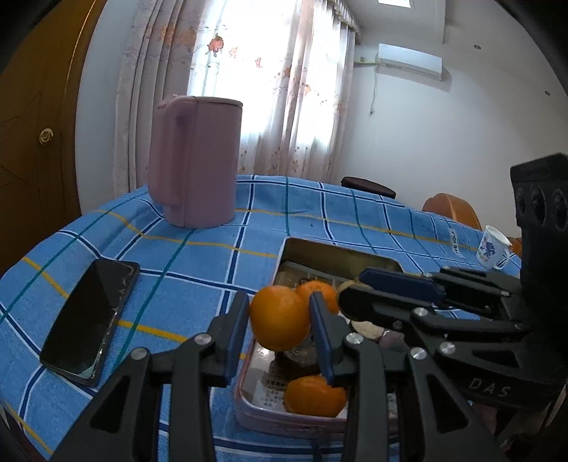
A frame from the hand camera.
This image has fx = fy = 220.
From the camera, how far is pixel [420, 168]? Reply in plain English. The distance between the lens and pixel [420, 168] is 2.039 metres.
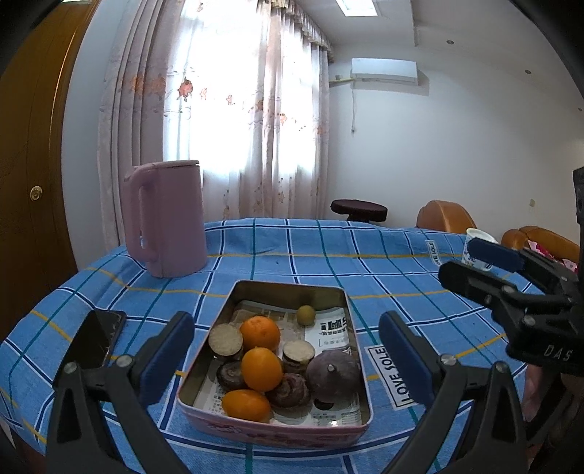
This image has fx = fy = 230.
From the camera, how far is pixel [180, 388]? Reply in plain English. The distance between the lens and pixel [180, 388] is 0.136 metres.
